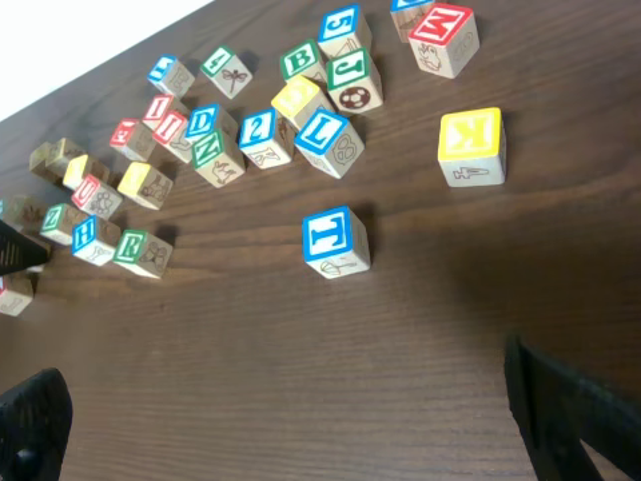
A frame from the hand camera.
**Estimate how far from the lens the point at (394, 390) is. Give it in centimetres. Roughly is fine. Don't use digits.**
Twenty-three centimetres.

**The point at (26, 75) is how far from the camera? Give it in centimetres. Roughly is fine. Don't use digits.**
Fifty-eight centimetres.

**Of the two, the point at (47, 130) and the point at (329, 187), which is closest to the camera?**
The point at (329, 187).

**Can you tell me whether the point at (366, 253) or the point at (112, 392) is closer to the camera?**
The point at (366, 253).

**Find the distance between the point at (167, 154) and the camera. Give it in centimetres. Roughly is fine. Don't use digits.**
Forty-one centimetres.

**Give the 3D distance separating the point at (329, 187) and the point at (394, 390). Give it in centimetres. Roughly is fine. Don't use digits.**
Fourteen centimetres.

